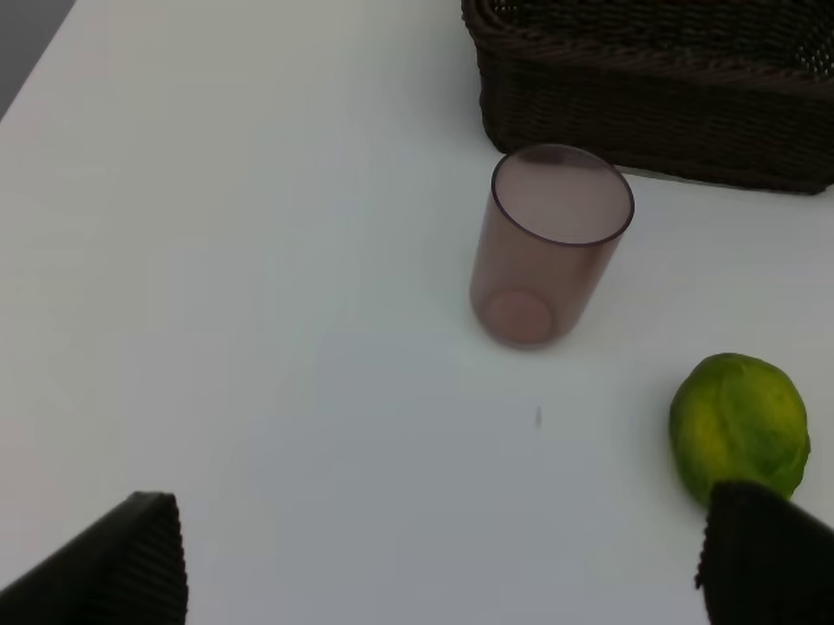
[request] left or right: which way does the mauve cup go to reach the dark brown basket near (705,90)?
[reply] right
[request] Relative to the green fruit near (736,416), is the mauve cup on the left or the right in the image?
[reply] left
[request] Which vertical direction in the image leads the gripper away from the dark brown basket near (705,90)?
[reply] down
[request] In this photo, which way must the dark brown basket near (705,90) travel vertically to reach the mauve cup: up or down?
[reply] down
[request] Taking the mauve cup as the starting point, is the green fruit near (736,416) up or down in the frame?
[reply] down
